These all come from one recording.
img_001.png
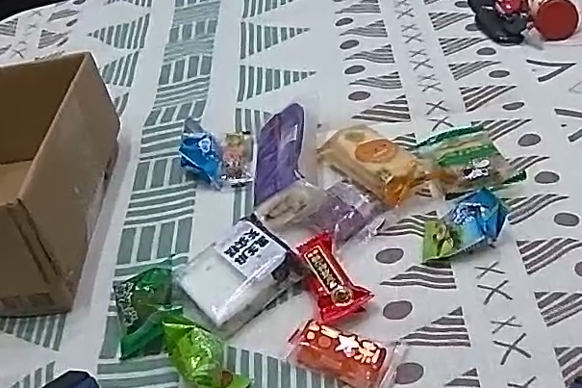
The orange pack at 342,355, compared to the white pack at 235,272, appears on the right side in the image.
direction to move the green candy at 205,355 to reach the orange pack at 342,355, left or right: right
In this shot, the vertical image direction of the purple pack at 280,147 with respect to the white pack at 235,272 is up.
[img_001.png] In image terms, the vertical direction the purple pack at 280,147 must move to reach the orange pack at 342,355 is down.
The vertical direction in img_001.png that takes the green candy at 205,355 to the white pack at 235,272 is up.
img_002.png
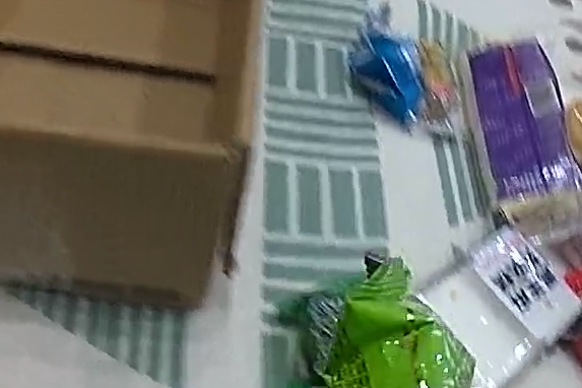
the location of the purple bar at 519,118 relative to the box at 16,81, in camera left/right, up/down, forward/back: 0.238 meters right, 0.012 meters down and 0.064 meters forward
